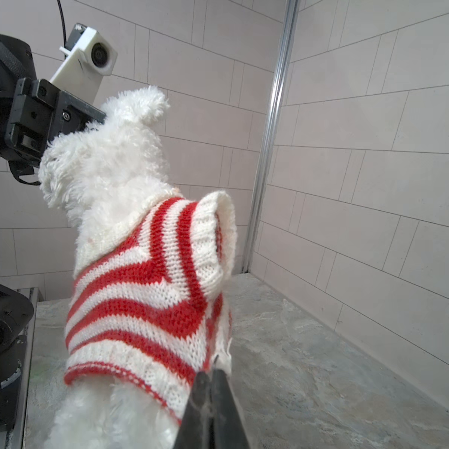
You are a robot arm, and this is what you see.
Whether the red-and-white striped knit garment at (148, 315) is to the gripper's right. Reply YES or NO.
NO
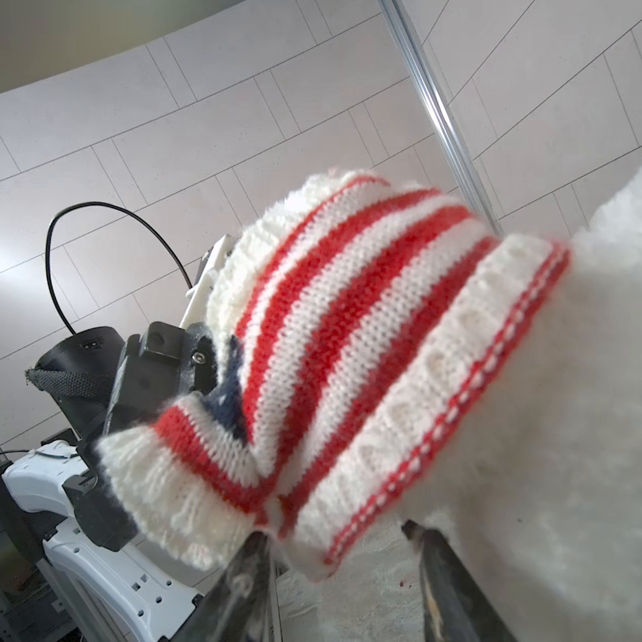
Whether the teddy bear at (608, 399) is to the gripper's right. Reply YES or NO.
YES
